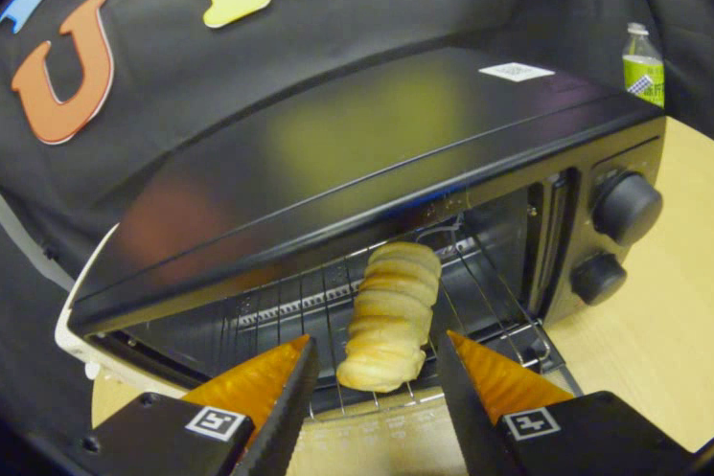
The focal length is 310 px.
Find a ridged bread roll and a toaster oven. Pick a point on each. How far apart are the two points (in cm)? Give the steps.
Ridged bread roll: at (388, 325), depth ≈ 14.3 cm
Toaster oven: at (375, 187), depth ≈ 9.0 cm
Difference across the image ≈ 7.0 cm
Depth difference = 14.3 − 9.0 = 5.3 cm
Straight-line distance = √(difference across the image² + depth difference²) = √(7.0² + 5.3²) = 8.8 cm
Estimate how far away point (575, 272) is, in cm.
13.8
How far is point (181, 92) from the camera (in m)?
0.359
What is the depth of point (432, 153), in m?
0.094
